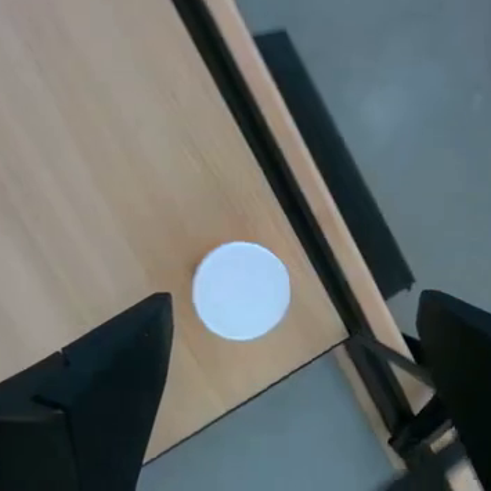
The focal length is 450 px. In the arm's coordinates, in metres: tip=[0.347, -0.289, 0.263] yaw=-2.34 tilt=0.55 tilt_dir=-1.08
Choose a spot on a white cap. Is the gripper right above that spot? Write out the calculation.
White cap: pixel (241, 278)
Where the gripper would land: (246, 314)
Gap right in the picture: about -0.002 m
Gap up in the picture: about 0.016 m
Picture right, in the arm's axes = (cos(yaw), sin(yaw)) = (cos(-2.34), sin(-2.34)) = (-0.696, -0.718)
Picture up, in the arm's axes = (-sin(yaw), cos(yaw)) = (0.718, -0.696)
Move = gap right * picture right + gap up * picture up = -0.002 * (-0.696, -0.718) + 0.016 * (0.718, -0.696) = (0.013, -0.010) m
Goal = tip + move = (0.347, -0.289) + (0.013, -0.010) = (0.360, -0.299) m
Distance to move = sqrt(0.013^2 + (-0.010)^2) = 0.016 m
Lined up (within 0.02 m)? 0.016 < 0.02, so yes
